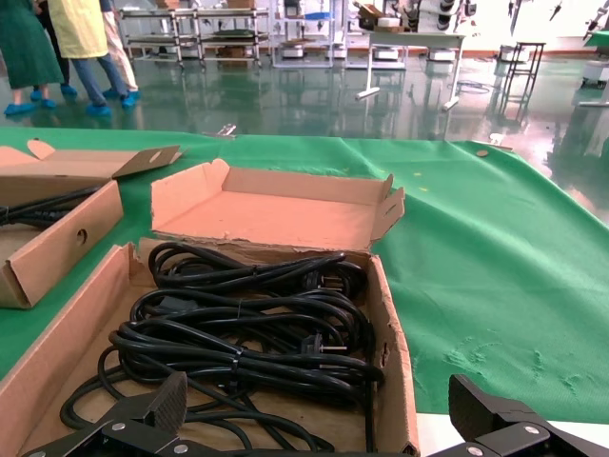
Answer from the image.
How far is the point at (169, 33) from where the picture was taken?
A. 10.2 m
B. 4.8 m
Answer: B.
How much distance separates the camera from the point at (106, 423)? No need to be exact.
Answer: 0.1 m
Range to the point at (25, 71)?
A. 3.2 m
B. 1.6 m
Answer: A.
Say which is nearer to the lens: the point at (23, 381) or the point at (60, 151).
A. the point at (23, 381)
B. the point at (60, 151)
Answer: A.
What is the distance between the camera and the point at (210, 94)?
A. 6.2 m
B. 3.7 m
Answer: B.
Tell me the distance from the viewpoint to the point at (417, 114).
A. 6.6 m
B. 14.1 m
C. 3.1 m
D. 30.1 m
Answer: C.
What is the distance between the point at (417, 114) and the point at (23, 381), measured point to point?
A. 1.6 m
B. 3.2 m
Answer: B.
